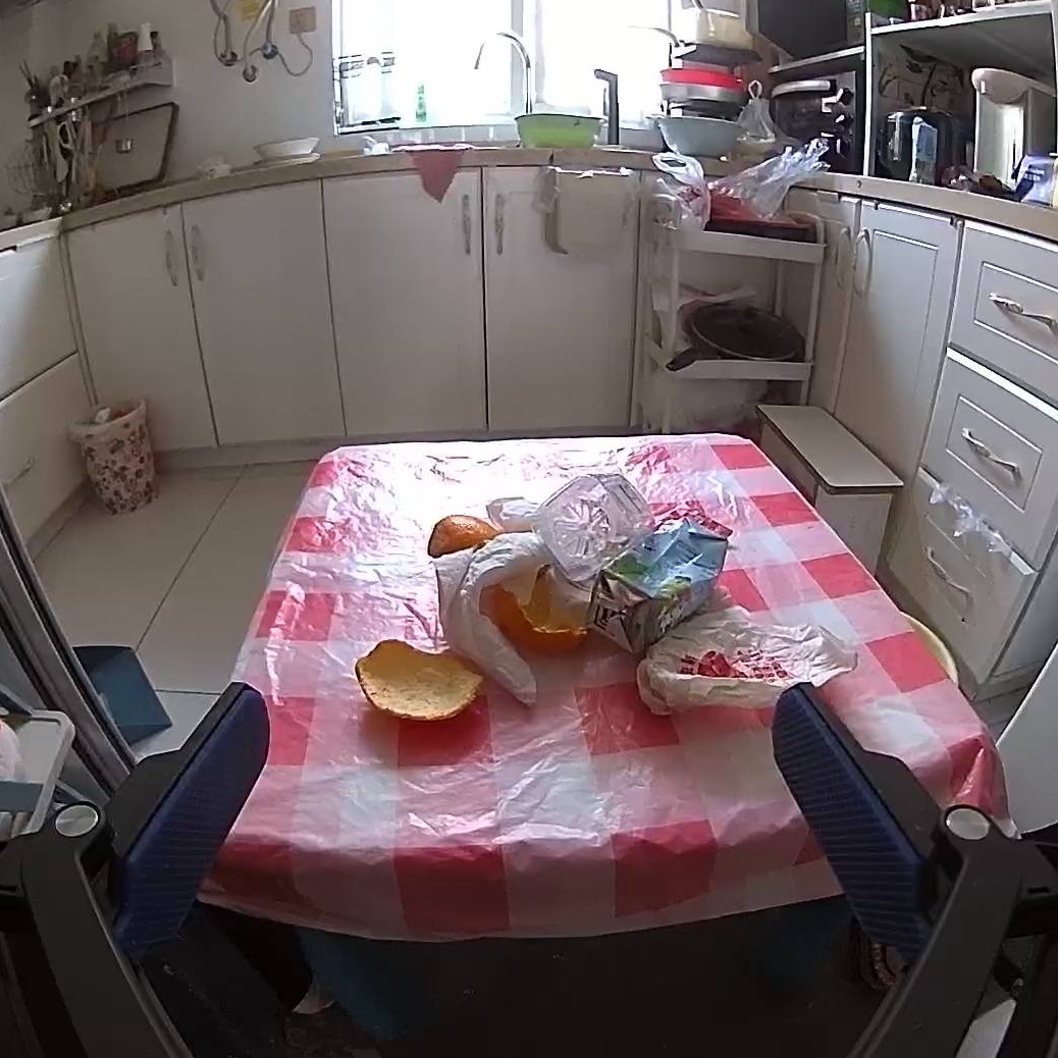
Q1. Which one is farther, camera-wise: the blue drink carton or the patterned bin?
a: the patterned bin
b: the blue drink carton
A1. a

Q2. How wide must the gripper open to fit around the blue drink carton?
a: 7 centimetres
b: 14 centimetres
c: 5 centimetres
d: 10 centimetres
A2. a

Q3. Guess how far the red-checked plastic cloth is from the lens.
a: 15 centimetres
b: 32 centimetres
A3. b

